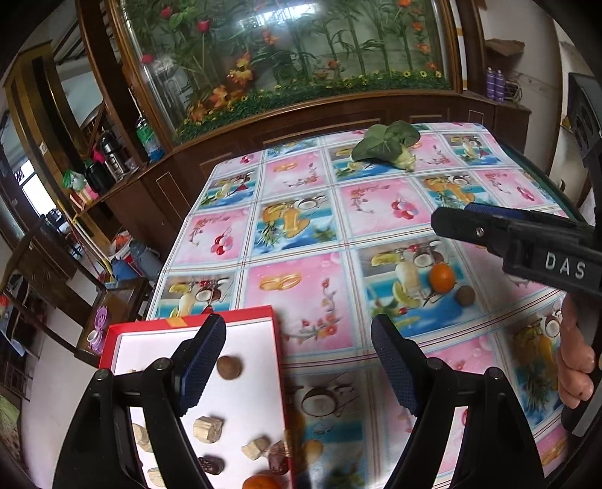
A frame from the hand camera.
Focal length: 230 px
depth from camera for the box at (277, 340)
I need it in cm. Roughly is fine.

21 cm.

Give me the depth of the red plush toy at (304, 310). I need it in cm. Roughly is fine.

Not in frame.

